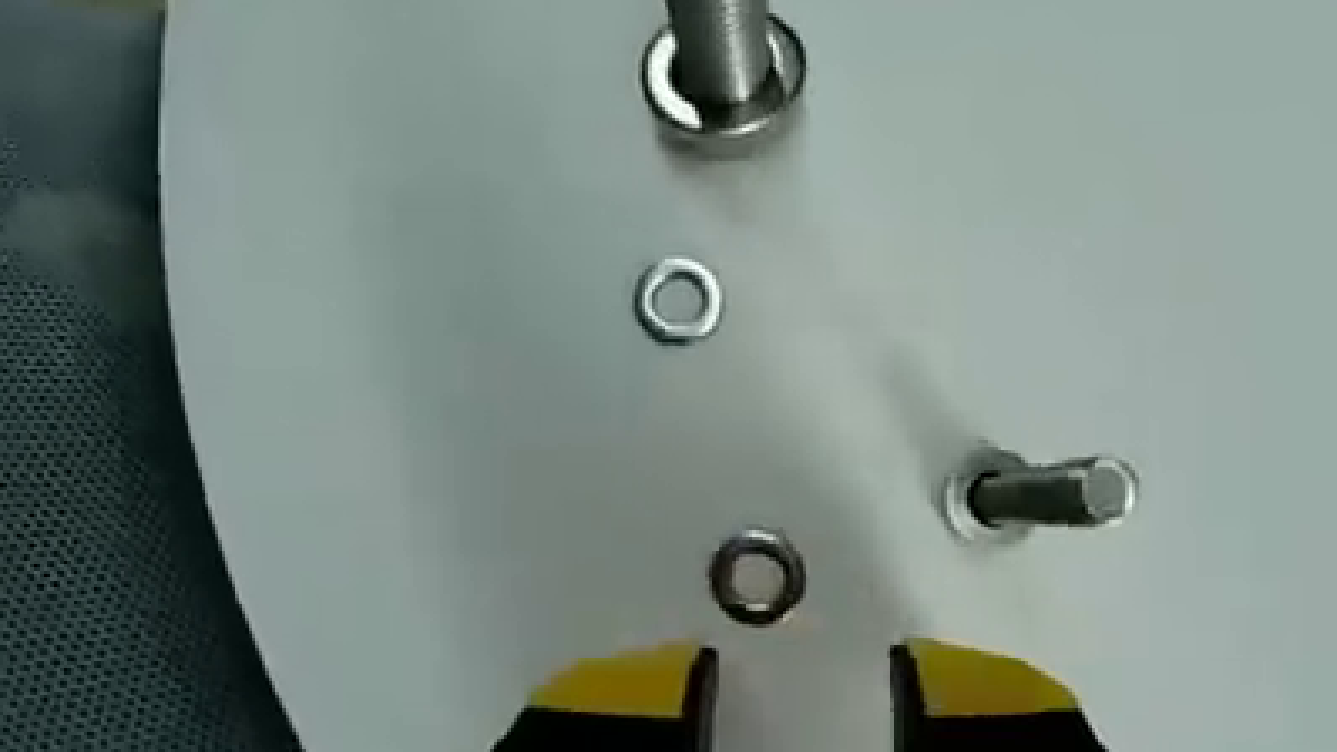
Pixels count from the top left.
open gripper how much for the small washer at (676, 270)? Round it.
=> Maybe 2 centimeters.
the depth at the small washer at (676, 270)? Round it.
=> Close to 15 centimeters.
